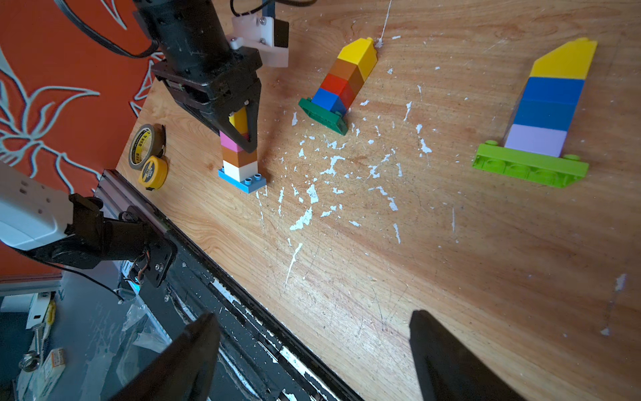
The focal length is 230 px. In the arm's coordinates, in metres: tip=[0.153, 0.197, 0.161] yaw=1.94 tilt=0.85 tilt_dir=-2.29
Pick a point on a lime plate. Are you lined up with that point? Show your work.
Lime plate: pixel (531, 166)
Going straight down, the gripper lands at: (385, 289)
Offset right in the picture: about 0.122 m
Offset up in the picture: about 0.093 m
Picture right, in the arm's axes = (cos(yaw), sin(yaw)) = (cos(1.94), sin(1.94)) = (-0.361, 0.933)
Picture up, in the arm's axes = (-sin(yaw), cos(yaw)) = (-0.933, -0.361)
Move = offset right * picture right + offset up * picture up = 0.122 * (-0.361, 0.933) + 0.093 * (-0.933, -0.361) = (-0.131, 0.080) m
Target = tip + move = (0.153, 0.197) + (-0.131, 0.080) = (0.022, 0.277) m
Distance to move = sqrt((-0.131)^2 + 0.080^2) = 0.153 m
Lined up (within 0.02 m)? 0.153 >= 0.02, so no
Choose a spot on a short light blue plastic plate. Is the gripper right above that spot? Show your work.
Short light blue plastic plate: pixel (248, 183)
Going straight down, the gripper lands at: (385, 289)
Offset right in the picture: about -0.168 m
Offset up in the picture: about 0.118 m
Picture right, in the arm's axes = (cos(yaw), sin(yaw)) = (cos(1.94), sin(1.94)) = (-0.361, 0.933)
Picture up, in the arm's axes = (-sin(yaw), cos(yaw)) = (-0.933, -0.361)
Move = offset right * picture right + offset up * picture up = -0.168 * (-0.361, 0.933) + 0.118 * (-0.933, -0.361) = (-0.049, -0.199) m
Target = tip + move = (0.153, 0.197) + (-0.049, -0.199) = (0.104, -0.002) m
Distance to move = sqrt((-0.049)^2 + (-0.199)^2) = 0.205 m
Lined up (within 0.02 m)? 0.205 >= 0.02, so no
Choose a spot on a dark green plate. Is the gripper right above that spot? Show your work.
Dark green plate: pixel (322, 116)
Going straight down, the gripper lands at: (385, 289)
Offset right in the picture: about -0.053 m
Offset up in the picture: about 0.178 m
Picture right, in the arm's axes = (cos(yaw), sin(yaw)) = (cos(1.94), sin(1.94)) = (-0.361, 0.933)
Picture up, in the arm's axes = (-sin(yaw), cos(yaw)) = (-0.933, -0.361)
Move = offset right * picture right + offset up * picture up = -0.053 * (-0.361, 0.933) + 0.178 * (-0.933, -0.361) = (-0.147, -0.114) m
Target = tip + move = (0.153, 0.197) + (-0.147, -0.114) = (0.006, 0.083) m
Distance to move = sqrt((-0.147)^2 + (-0.114)^2) = 0.186 m
Lined up (within 0.02 m)? 0.186 >= 0.02, so no
